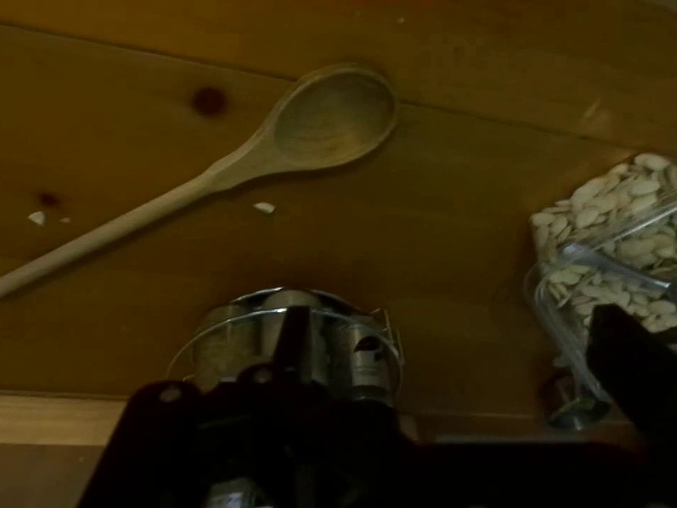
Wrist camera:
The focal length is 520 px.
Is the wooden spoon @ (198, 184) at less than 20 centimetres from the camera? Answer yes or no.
no
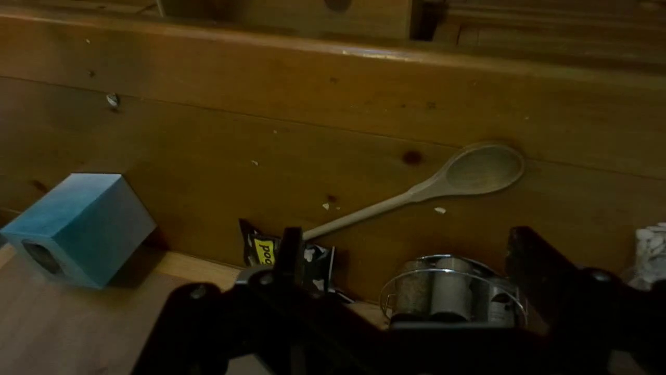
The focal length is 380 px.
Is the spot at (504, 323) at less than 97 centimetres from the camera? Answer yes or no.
yes
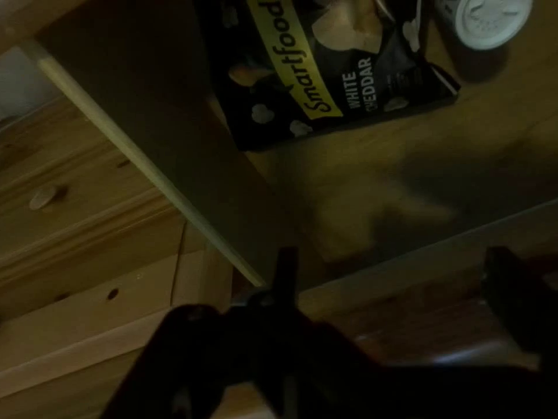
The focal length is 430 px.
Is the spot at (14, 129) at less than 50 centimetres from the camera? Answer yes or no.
no
